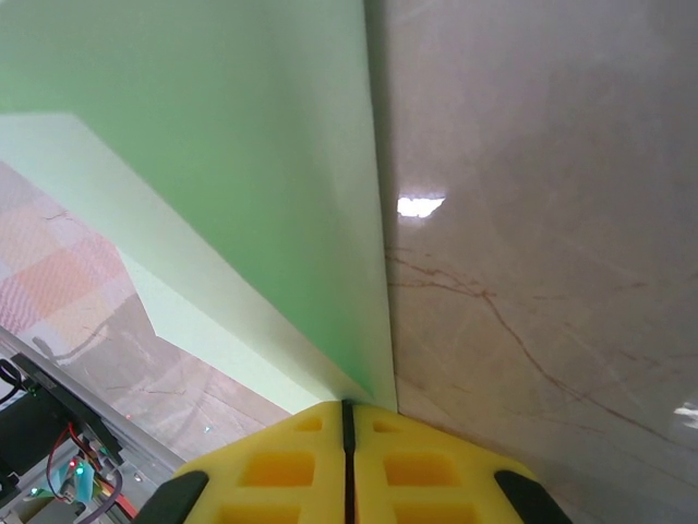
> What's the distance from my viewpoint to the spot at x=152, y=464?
Somewhere near 0.330 m.
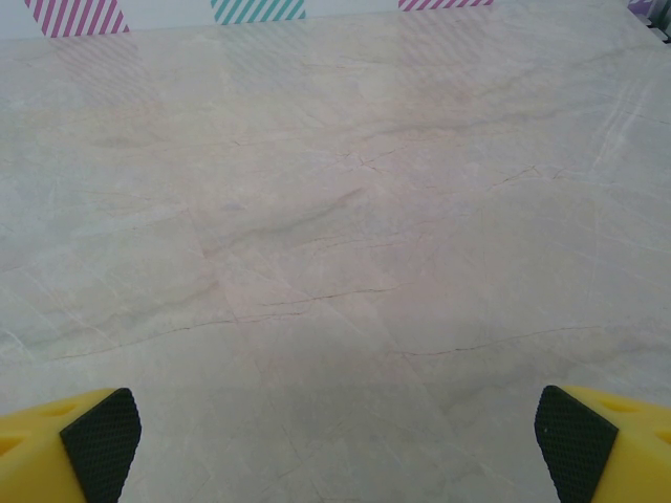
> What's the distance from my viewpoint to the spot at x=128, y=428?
Somewhere near 0.089 m.
